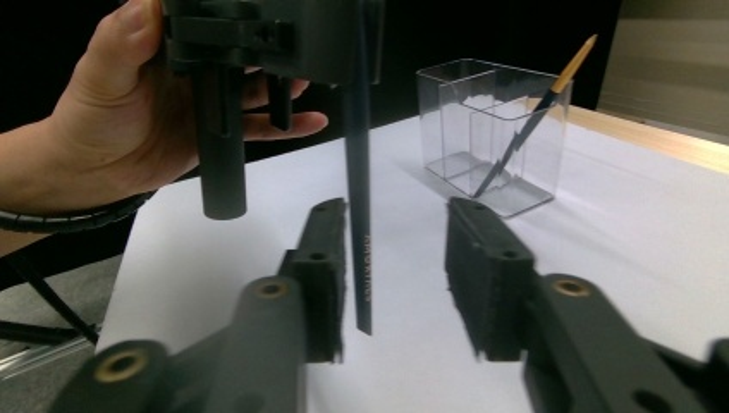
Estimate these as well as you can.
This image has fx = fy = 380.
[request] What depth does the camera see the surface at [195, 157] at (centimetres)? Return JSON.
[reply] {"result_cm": 21.4}
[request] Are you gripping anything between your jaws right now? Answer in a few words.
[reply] No, the jaws are open.
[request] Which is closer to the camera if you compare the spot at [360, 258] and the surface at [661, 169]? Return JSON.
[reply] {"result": "spot at [360, 258]"}
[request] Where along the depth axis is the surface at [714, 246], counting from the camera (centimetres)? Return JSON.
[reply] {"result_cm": 24.3}
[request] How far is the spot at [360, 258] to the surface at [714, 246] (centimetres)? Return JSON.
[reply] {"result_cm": 26.5}
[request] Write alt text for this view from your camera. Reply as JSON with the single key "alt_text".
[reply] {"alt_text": "Open dark gripper jaws above a white table, with a person's hand holding a black device on the left and a clear organizer behind."}
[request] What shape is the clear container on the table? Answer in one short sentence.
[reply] It is a rectangular, open-topped box with dividers inside.
